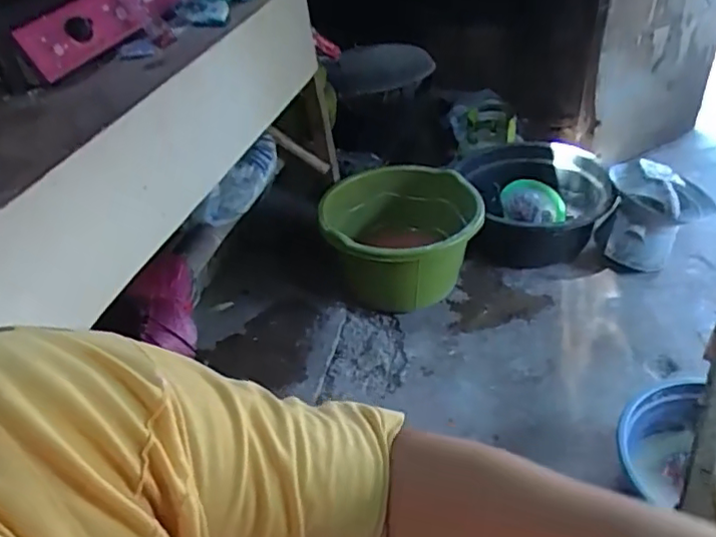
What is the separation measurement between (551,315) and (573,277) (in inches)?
7.93

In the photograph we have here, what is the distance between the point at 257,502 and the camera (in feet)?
0.897

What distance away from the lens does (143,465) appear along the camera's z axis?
0.764 ft

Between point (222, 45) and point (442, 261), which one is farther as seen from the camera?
point (442, 261)

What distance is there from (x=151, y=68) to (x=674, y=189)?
151.5 centimetres

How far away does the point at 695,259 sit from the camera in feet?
6.254

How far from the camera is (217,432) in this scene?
0.271 meters

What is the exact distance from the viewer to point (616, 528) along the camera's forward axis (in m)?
0.236

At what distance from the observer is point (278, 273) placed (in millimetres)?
2019

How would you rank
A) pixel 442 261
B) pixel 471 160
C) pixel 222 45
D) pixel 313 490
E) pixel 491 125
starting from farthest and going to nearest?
pixel 491 125 → pixel 471 160 → pixel 442 261 → pixel 222 45 → pixel 313 490

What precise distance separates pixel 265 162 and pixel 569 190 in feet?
3.781

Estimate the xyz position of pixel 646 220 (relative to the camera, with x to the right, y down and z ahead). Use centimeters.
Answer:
(89.1, -14.7, 188.4)

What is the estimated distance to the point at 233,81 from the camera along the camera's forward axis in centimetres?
131.7

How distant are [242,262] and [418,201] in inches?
24.92

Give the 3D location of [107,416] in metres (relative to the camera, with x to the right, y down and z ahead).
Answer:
(-0.095, 0.056, 0.232)

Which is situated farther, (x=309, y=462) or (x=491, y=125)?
(x=491, y=125)

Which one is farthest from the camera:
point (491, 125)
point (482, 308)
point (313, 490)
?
point (491, 125)

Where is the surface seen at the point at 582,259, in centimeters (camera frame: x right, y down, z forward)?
(73.3, -2.8, 199.2)

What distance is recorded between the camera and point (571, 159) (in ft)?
7.314

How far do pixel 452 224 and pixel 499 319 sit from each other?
33.6 cm

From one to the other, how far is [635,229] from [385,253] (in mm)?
808

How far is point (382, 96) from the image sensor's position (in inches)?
83.40

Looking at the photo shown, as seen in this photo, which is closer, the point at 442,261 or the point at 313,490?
the point at 313,490
